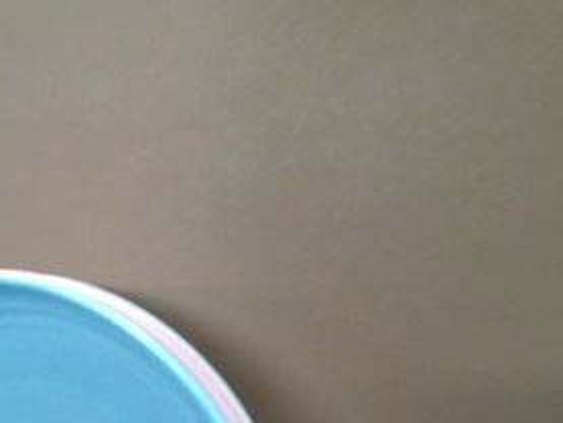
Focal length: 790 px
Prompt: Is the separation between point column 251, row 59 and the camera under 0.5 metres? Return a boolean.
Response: true

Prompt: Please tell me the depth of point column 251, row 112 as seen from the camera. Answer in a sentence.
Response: It's about 0.279 metres away.

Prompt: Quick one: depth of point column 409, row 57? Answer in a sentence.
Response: It's roughly 0.266 metres from the lens.

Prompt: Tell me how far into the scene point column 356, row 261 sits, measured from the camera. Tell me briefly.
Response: Maybe 0.267 metres.

